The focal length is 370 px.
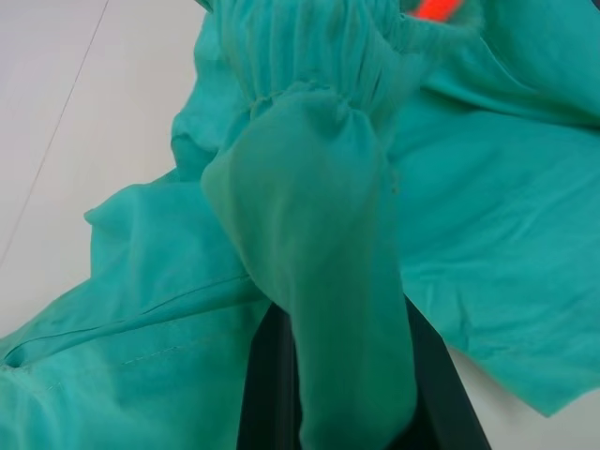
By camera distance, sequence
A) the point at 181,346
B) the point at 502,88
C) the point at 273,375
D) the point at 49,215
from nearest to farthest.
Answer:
the point at 273,375 → the point at 181,346 → the point at 502,88 → the point at 49,215

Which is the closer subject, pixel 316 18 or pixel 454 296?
pixel 316 18

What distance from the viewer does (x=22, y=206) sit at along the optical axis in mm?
246

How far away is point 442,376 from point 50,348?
14.3 centimetres

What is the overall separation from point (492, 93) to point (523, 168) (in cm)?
3.6

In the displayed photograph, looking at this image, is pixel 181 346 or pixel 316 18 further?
pixel 181 346

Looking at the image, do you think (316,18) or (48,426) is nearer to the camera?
(316,18)

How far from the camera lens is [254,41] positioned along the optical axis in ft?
0.25

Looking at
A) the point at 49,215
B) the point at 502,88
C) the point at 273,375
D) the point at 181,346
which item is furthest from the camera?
the point at 49,215

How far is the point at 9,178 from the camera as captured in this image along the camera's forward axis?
0.850 ft

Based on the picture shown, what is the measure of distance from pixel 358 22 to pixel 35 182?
26.7 centimetres

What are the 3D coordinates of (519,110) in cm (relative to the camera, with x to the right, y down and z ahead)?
(9.6, -5.2, 16.1)

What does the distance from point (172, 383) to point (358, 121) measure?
9.4cm

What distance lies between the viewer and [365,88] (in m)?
0.08

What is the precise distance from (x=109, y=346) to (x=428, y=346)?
0.11 metres

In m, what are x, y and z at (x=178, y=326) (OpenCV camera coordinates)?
(-0.038, 0.031, 0.116)

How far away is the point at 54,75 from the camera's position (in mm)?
302

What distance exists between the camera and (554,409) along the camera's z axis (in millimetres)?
128

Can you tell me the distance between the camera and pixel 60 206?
9.50 inches

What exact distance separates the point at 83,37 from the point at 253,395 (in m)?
0.37

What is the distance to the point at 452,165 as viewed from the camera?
155 millimetres

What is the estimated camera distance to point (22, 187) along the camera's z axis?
254 mm

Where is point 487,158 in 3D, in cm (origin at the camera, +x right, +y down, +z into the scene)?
(7.9, -2.9, 15.6)
